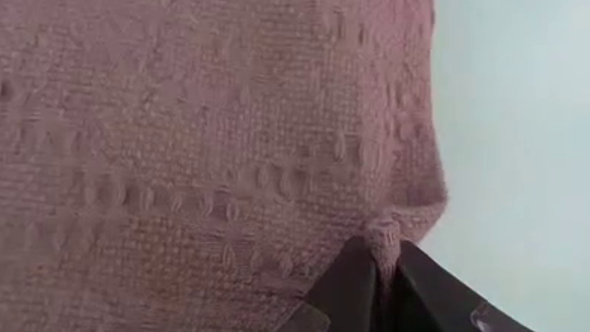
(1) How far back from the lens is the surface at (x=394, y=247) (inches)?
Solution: 4 inches.
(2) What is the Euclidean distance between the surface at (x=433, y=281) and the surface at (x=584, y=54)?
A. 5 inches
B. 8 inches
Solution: B
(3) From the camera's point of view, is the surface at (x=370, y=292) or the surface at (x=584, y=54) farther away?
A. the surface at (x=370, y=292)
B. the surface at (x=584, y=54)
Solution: B
